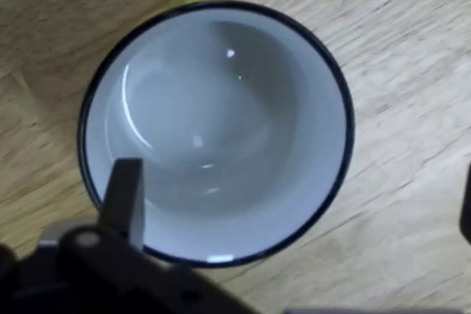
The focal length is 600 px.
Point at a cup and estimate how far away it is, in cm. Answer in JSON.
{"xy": [216, 115], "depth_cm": 28.0}
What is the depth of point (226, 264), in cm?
21.5
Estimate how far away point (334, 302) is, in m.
0.325
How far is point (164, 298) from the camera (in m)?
0.091
